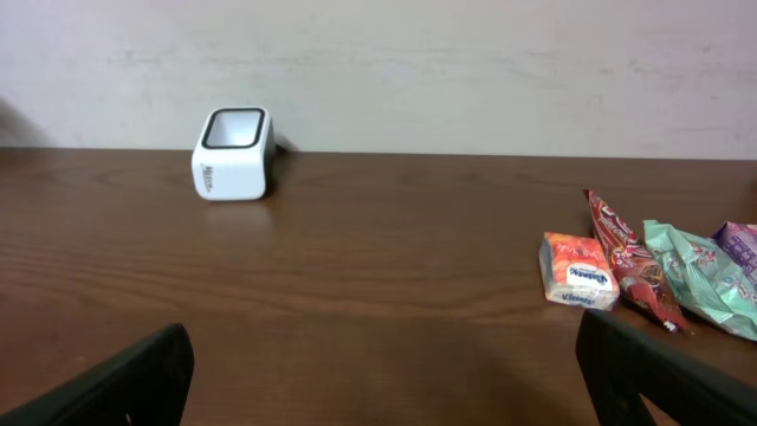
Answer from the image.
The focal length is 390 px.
Question: If the gripper moves 0.14 meters in the direction it points, is it still short of the small orange pack, or not? True or false?
Answer: true

Question: Distance from the end of the fingers to the green packet near (713, 289), please. (in meters) Round it. Just the number.
Answer: 0.32

Question: is the gripper right of the white barcode scanner
True or false?
Answer: true

